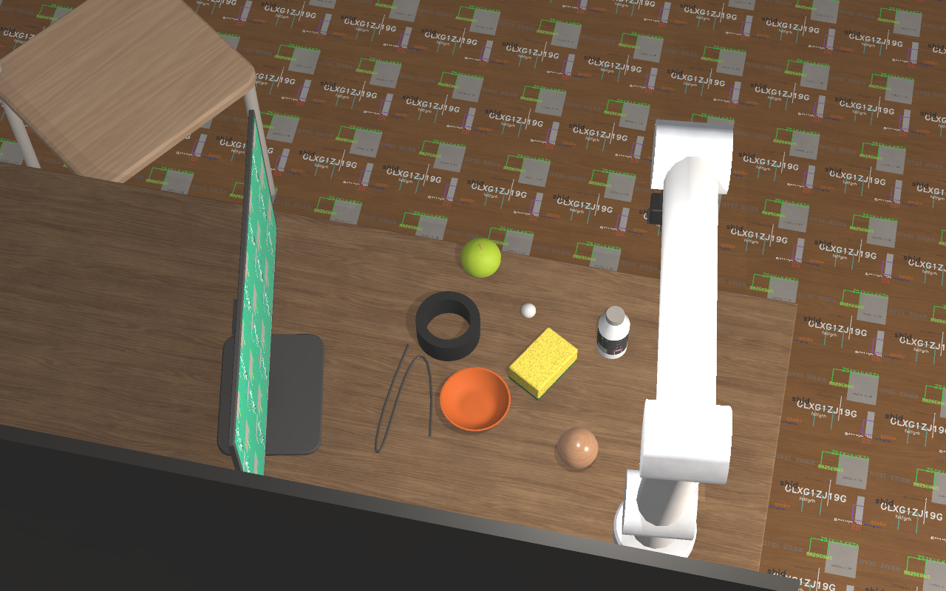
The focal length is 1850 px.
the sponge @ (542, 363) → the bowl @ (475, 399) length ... 0.13 meters
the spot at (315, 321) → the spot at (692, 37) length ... 1.76 meters
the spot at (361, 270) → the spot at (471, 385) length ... 0.29 meters
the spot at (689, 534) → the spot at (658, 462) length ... 0.52 meters
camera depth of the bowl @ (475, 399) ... 3.05 meters
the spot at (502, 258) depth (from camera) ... 3.19 meters
